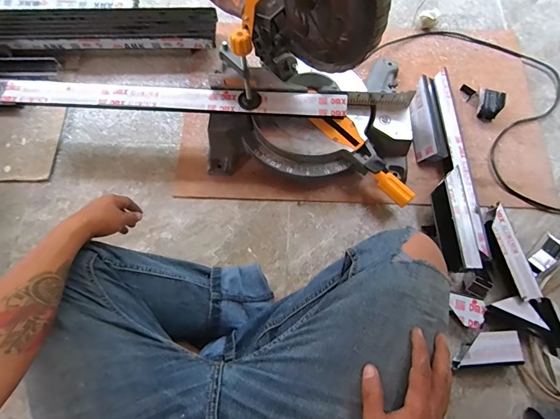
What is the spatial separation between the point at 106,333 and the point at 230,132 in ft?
1.53

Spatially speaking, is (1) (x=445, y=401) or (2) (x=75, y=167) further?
(2) (x=75, y=167)

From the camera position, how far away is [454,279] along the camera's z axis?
71.5 cm

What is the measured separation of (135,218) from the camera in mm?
640

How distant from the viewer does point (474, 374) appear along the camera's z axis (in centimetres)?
64.0

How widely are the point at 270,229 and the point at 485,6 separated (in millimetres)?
923

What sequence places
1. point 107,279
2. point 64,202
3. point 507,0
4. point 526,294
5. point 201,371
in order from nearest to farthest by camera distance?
point 201,371
point 107,279
point 526,294
point 64,202
point 507,0

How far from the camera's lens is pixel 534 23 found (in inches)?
37.83

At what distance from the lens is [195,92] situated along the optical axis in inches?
28.78

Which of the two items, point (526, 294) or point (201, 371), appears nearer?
point (201, 371)

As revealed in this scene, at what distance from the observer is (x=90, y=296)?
0.50 meters

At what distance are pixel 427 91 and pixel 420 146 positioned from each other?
14.3cm

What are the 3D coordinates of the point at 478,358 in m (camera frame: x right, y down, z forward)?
(0.369, 0.278, 0.624)

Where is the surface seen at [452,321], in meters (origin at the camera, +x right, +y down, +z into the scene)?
(0.355, 0.230, 0.688)

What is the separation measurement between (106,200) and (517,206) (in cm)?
87.1

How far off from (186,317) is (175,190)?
0.32 meters

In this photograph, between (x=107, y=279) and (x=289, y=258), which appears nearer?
(x=107, y=279)

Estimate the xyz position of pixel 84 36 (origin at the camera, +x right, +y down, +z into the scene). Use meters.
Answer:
(-0.508, -0.452, 0.871)

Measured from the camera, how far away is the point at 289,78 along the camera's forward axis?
2.513 ft

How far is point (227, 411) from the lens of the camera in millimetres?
418

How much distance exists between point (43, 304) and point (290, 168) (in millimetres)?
499

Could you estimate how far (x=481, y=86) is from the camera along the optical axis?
86.9 centimetres

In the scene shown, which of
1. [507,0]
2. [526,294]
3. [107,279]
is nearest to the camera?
[107,279]
